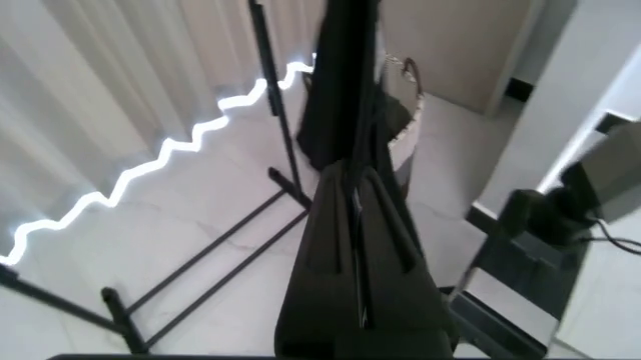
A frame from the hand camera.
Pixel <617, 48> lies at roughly 59.0 cm from the camera.
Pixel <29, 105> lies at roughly 103.0 cm from the camera.
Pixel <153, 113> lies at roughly 136.6 cm from the camera.
